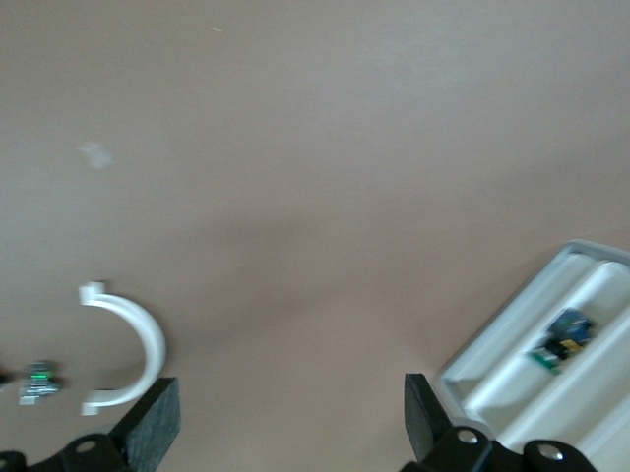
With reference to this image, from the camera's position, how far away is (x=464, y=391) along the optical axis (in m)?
0.529

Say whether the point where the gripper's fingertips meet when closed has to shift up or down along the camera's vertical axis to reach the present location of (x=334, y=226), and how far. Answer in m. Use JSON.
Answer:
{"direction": "up", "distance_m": 0.081}

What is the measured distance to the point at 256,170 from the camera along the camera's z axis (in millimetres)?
490

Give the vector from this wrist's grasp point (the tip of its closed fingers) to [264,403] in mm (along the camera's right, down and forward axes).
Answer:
(-70, 183, 406)

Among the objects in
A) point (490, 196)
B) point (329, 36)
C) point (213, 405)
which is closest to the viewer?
point (329, 36)

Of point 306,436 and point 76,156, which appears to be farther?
point 306,436

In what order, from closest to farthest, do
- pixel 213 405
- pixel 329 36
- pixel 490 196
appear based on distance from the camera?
pixel 329 36
pixel 490 196
pixel 213 405

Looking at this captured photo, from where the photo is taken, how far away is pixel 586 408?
0.406m

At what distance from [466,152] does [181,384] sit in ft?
1.690

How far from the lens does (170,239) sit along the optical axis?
1.655 ft

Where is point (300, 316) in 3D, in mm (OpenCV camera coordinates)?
(-25, 107, 541)

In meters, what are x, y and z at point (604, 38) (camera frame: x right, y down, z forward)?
(0.360, -0.253, 0.476)

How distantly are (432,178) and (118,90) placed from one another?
409 mm

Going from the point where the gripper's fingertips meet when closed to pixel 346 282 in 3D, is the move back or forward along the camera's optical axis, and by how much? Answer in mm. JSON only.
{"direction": "forward", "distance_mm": 369}

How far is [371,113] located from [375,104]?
12 millimetres

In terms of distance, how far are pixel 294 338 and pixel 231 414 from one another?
15.6 cm

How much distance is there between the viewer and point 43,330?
0.524 metres

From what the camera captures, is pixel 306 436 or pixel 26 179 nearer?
pixel 26 179

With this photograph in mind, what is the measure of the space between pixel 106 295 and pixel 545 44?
0.656 m

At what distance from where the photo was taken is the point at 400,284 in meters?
0.538

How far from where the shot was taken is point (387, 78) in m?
0.473

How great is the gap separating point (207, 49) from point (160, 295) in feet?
1.059

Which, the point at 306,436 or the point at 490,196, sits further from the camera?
the point at 306,436

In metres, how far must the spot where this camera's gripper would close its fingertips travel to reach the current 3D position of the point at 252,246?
0.361

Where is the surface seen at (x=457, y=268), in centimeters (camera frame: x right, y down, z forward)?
(19.7, 4.1, 53.8)

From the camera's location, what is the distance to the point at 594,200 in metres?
0.525

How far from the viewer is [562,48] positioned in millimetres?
476
